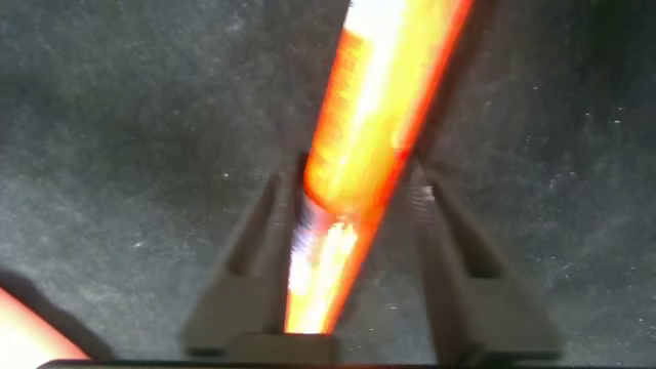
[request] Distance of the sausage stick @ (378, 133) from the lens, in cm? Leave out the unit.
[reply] 9.3
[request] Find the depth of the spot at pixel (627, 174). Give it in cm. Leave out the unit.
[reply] 11.1
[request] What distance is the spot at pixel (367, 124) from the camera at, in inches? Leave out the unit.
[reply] 3.6
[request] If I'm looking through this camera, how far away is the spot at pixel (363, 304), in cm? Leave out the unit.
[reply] 15.8
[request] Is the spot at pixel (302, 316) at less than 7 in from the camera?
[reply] Yep.
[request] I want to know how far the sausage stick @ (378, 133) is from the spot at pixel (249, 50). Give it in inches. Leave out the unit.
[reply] 1.9
